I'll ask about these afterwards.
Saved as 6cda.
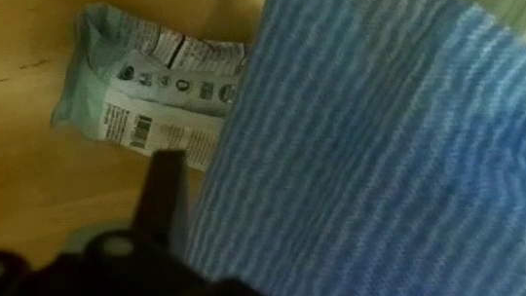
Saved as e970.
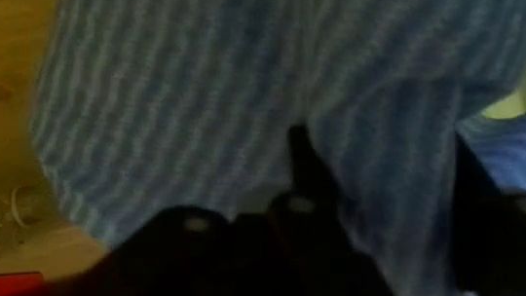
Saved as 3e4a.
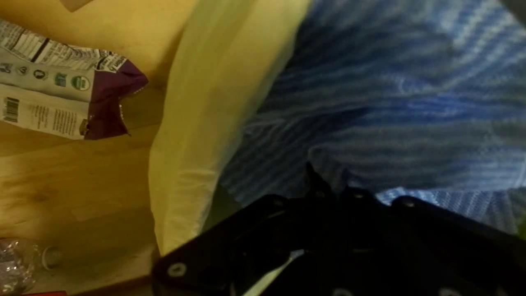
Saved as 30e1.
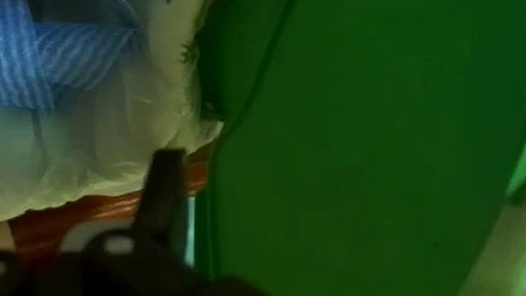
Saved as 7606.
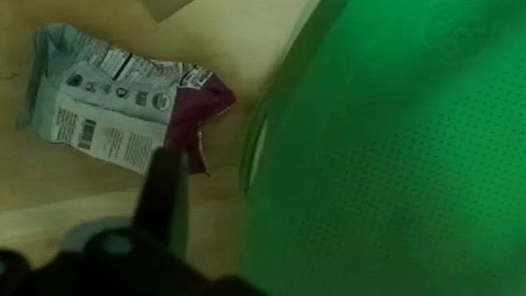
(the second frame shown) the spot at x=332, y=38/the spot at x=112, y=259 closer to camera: The spot at x=112, y=259
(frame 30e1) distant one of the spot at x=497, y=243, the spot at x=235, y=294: The spot at x=497, y=243
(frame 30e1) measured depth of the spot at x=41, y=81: 36.7 centimetres
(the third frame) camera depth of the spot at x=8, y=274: 35.4 centimetres
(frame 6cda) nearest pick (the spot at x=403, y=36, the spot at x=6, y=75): The spot at x=403, y=36
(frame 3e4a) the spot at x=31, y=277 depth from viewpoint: 37.1 centimetres
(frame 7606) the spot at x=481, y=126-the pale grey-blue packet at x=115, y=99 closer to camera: The spot at x=481, y=126
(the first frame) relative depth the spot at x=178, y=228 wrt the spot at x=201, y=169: -29.8 centimetres
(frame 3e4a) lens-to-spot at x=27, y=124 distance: 24.5 centimetres
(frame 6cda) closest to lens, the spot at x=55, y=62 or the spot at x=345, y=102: The spot at x=345, y=102
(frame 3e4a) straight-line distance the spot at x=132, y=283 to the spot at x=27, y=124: 34.1 centimetres
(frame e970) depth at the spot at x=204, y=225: 12.0 centimetres
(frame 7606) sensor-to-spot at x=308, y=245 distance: 30.0 centimetres
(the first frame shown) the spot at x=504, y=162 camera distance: 21.1 centimetres
